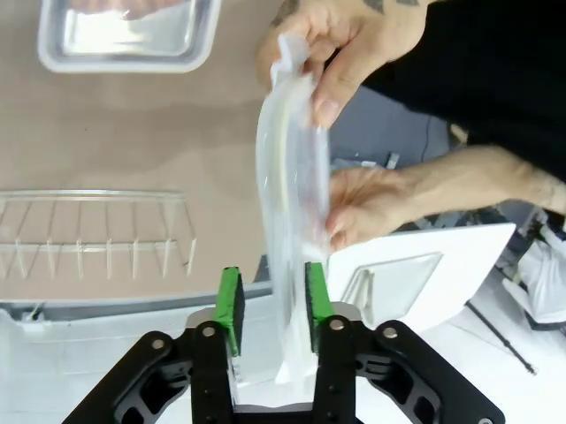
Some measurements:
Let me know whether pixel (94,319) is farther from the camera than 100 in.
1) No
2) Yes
1
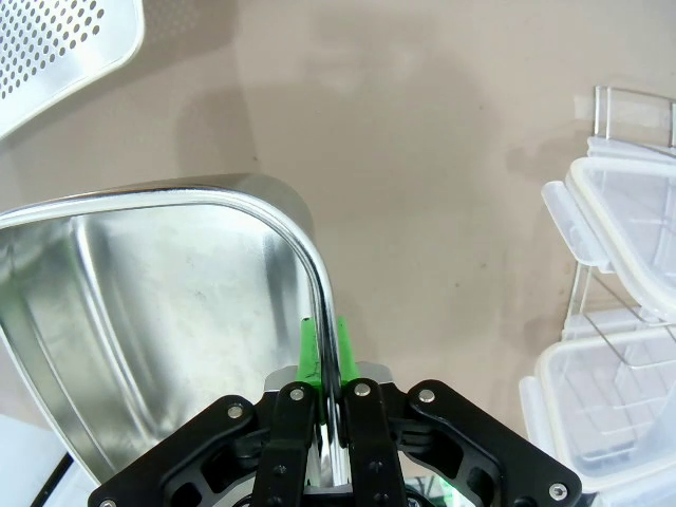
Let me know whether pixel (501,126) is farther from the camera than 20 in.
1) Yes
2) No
2
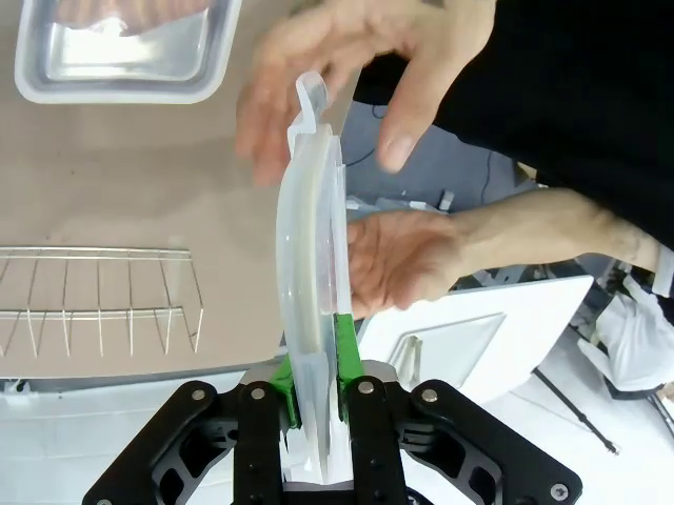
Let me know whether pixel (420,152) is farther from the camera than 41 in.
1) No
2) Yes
2
